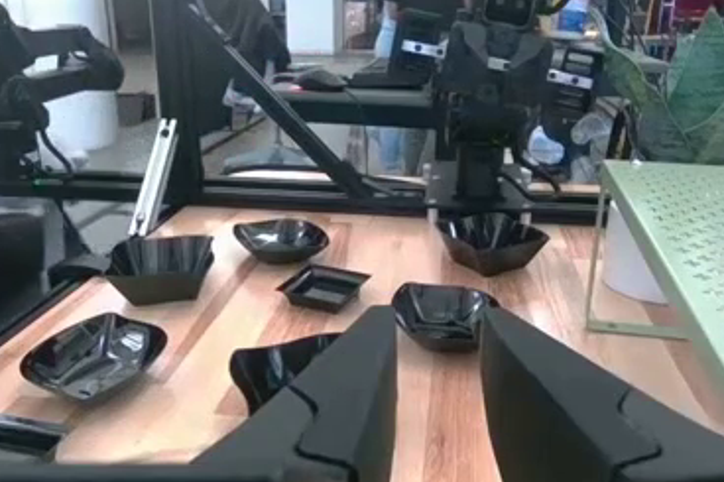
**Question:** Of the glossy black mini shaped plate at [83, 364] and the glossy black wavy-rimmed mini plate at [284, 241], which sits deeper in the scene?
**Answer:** the glossy black wavy-rimmed mini plate

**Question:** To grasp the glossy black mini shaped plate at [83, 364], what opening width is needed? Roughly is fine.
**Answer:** 8 centimetres

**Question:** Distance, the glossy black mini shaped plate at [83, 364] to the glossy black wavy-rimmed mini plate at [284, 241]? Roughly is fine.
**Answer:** 26 centimetres

